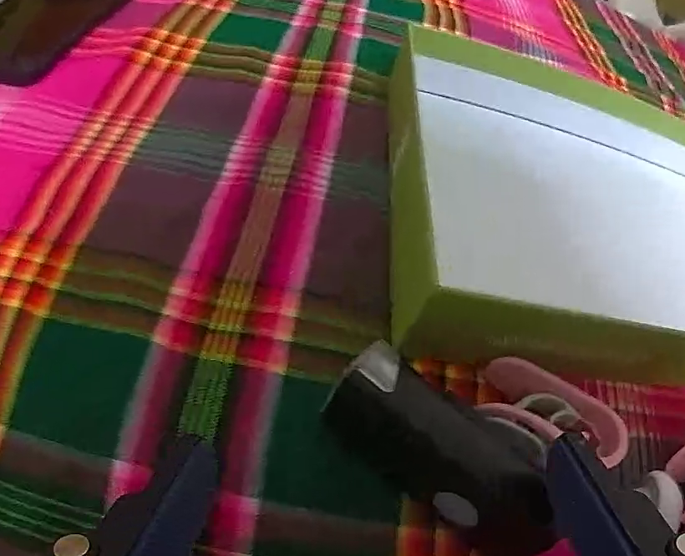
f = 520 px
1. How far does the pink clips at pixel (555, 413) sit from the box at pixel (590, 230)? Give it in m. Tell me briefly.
Estimated: 0.102 m.
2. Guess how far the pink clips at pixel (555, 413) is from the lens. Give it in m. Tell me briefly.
The pink clips at pixel (555, 413) sits about 0.135 m away.
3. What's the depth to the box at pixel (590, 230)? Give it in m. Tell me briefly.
That's 0.204 m.
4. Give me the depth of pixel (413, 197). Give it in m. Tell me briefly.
Looks like 0.152 m.
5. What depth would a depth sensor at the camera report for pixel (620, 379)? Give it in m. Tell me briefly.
It's roughly 0.159 m from the lens.
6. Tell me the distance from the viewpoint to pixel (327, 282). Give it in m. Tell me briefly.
0.161 m or so.
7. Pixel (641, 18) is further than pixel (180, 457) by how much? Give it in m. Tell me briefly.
Just about 0.389 m.
